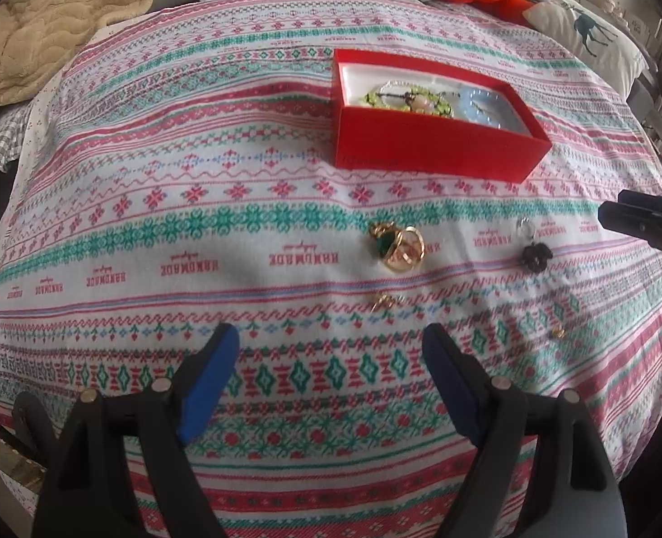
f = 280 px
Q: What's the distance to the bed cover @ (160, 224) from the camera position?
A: I'd say 0.147 metres.
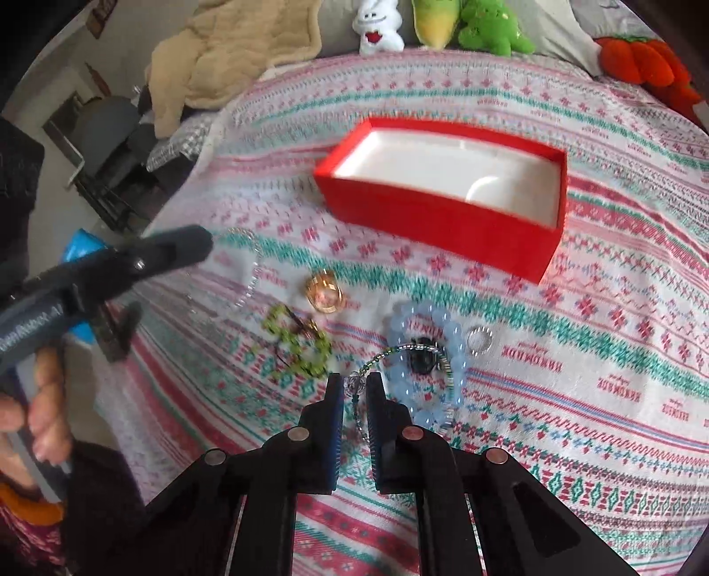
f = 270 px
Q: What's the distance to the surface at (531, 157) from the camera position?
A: I'd say 0.151 metres.
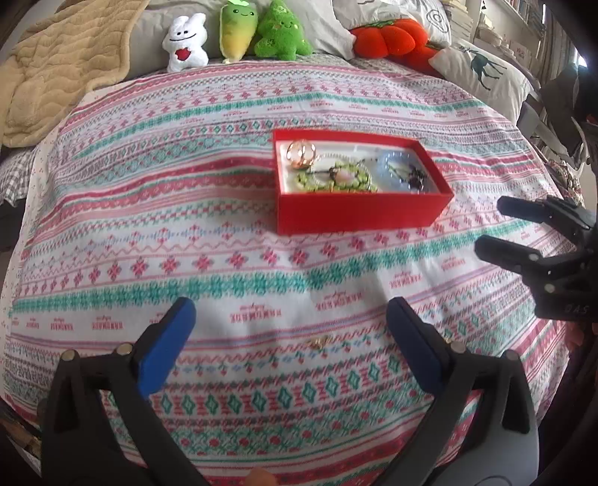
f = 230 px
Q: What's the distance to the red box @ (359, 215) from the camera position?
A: I'd say 0.201 metres.
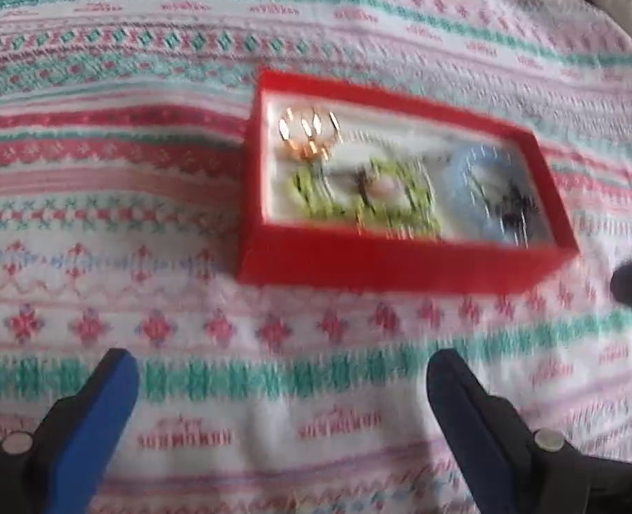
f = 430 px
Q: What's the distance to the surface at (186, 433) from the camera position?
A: I'd say 0.157 metres.
